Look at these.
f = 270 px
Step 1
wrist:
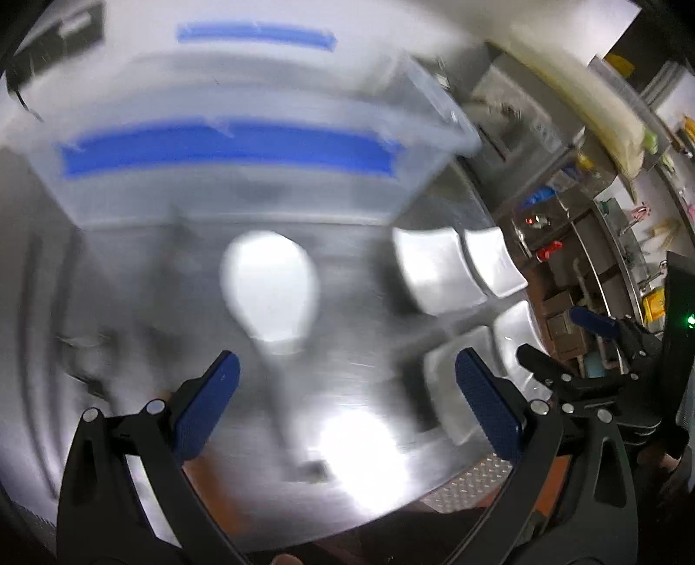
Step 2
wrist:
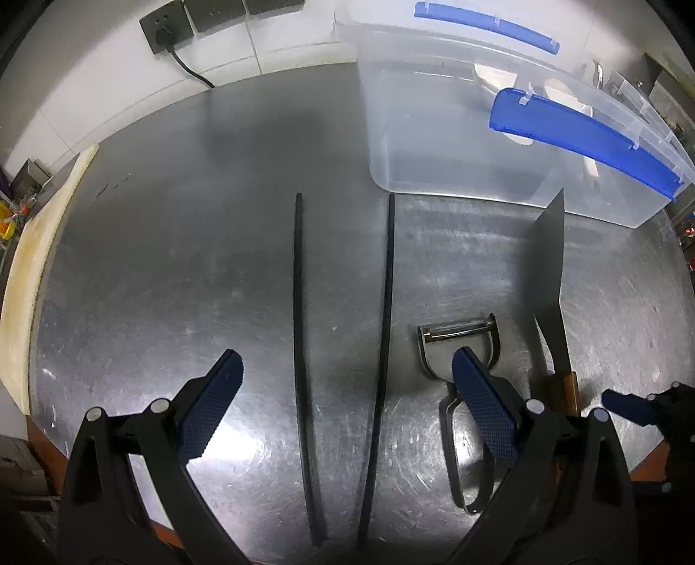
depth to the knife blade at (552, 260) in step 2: 185 mm
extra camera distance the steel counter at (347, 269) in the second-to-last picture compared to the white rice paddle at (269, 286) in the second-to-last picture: 47 mm
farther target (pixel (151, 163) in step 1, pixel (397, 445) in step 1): pixel (397, 445) in step 1
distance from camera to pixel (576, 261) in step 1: 1549 mm
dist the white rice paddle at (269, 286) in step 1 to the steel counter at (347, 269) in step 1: 79 mm
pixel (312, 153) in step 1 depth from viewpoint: 162 mm
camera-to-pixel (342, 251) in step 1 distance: 262 mm
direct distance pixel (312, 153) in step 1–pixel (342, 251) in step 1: 114 mm
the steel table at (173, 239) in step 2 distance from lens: 242 mm
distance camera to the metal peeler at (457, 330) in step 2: 191 mm
